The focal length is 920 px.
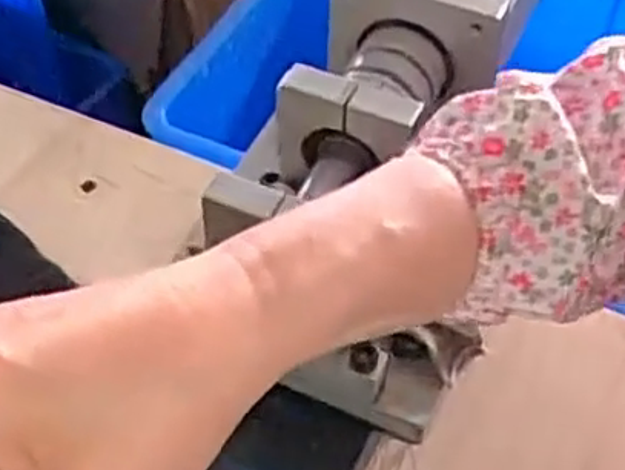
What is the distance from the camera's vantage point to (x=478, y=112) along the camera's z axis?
0.310 m

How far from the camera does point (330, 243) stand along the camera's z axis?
0.858 feet

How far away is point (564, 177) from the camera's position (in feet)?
0.941

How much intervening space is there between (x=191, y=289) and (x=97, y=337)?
0.029 metres

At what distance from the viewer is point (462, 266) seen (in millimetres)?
296

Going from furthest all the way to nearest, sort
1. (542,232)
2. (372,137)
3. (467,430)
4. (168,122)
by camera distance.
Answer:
1. (168,122)
2. (467,430)
3. (372,137)
4. (542,232)

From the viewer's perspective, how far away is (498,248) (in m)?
0.292

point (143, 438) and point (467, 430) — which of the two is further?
point (467, 430)

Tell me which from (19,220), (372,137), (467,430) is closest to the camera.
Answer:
(372,137)

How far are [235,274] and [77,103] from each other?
4.017 feet

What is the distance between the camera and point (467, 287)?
303mm

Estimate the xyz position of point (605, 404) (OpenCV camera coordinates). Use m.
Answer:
(0.158, 0.091, 0.502)

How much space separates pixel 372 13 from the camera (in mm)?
438

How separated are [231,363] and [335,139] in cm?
17.4

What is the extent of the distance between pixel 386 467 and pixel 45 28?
1063 mm

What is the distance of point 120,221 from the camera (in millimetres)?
576

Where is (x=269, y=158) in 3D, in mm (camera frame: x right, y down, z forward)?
(-23, -41, 493)

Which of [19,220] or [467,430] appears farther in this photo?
[19,220]

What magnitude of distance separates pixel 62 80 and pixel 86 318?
1.217m

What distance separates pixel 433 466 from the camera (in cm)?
47.6

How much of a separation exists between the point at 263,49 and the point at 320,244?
0.585 meters

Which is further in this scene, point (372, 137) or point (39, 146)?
point (39, 146)

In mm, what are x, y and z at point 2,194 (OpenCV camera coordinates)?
(-195, -26, 575)
